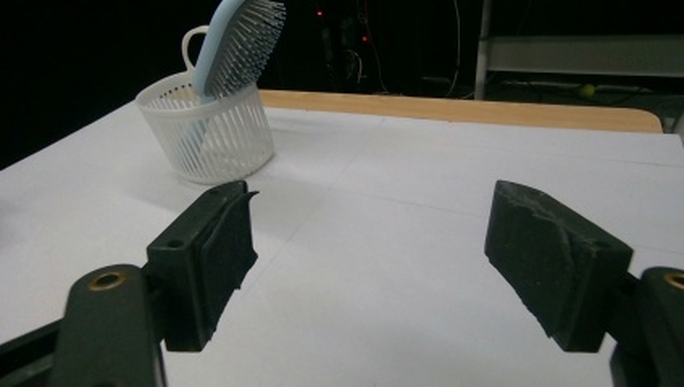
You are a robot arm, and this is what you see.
Query: What's the distance to the spot at (286, 229) from the camera position, in cm?
Result: ~30.9 cm
Query: Guess how far the spot at (207, 328) is from the lens. [cm]
Result: ~7.4 cm
Query: How far is the spot at (62, 91) from me, looking through this camera, in cm?
Result: ~107.0 cm
Query: How far away from the viewer does the spot at (573, 268) sit, in cm?
Result: ~6.9 cm
Query: What distance is there between the spot at (62, 91) and the spot at (207, 328), in cm?
Result: ~134.1 cm
Query: Is the spot at (583, 282) at less than 20 cm from the camera? True or false?
Result: true
